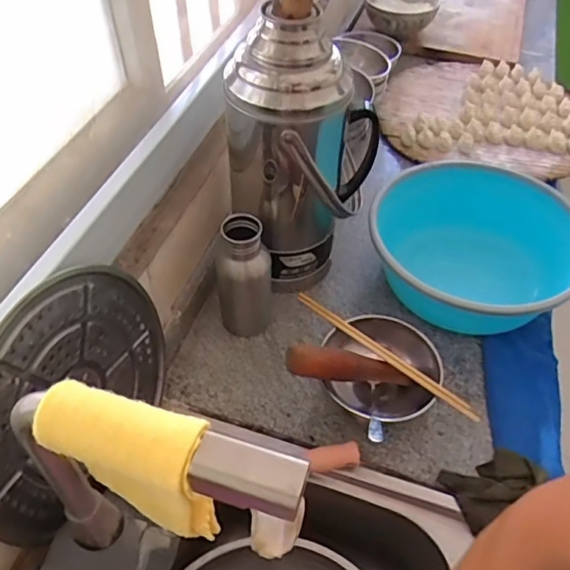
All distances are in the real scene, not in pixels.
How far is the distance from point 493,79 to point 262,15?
81.4cm

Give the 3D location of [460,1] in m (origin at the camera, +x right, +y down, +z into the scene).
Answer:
(0.491, -0.794, 1.535)

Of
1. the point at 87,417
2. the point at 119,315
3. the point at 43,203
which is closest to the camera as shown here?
the point at 87,417

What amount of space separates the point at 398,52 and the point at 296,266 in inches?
27.35

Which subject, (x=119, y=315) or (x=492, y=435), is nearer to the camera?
(x=119, y=315)

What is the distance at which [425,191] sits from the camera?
2.720 feet

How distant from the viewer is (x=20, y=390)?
0.473 m

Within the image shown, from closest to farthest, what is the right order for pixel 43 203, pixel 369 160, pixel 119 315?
pixel 43 203
pixel 119 315
pixel 369 160

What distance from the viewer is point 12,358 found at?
1.523ft

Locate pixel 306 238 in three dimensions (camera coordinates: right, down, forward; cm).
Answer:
(3.1, -6.6, 77.6)

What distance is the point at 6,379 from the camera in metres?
0.460

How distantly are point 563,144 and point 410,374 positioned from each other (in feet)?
2.143

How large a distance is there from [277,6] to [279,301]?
397mm

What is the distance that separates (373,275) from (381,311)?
0.262 feet

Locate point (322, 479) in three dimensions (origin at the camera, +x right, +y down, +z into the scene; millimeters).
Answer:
(43, 226, 638)

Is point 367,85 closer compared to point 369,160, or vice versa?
point 369,160

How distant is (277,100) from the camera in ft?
1.989

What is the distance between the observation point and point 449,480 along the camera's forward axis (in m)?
0.633

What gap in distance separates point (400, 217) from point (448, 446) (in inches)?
13.20

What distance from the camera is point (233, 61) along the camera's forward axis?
639mm

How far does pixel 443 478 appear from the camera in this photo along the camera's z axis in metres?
0.636

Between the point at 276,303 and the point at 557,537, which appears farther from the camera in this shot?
the point at 276,303

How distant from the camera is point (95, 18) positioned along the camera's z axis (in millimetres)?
642
